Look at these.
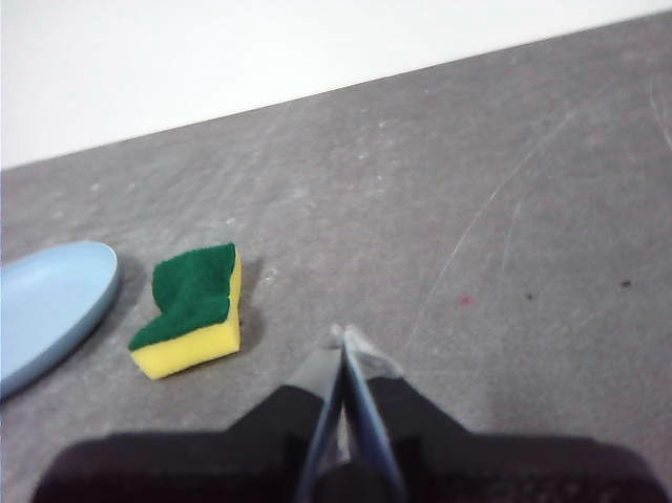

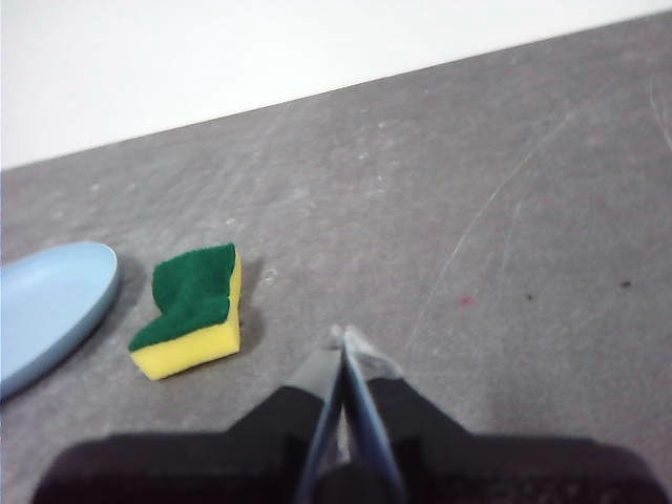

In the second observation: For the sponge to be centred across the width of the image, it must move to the right.
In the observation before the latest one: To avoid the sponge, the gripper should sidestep right.
